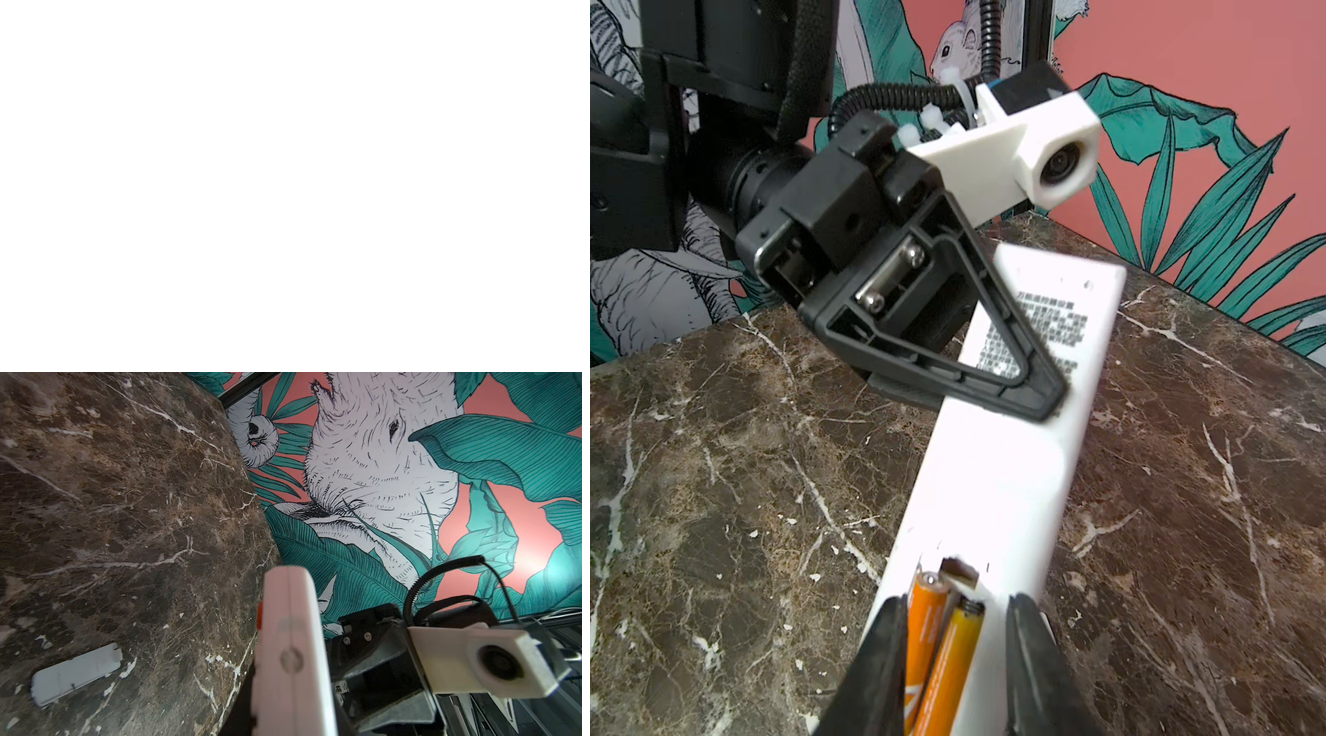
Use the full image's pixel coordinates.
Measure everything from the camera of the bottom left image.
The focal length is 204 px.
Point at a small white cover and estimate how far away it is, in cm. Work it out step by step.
Location: (75, 674)
Edge pixels: (70, 659), (81, 687)
Size in the image = √((81 − 70)² + (687 − 659)²) = 30 px
Actual size ≈ 2.6 cm
Depth = focal length × actual size ÷ size in the image = 204 × 2.6 ÷ 30 = 17.7 cm
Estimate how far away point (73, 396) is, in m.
0.251
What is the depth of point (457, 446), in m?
0.596
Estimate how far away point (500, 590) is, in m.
0.664
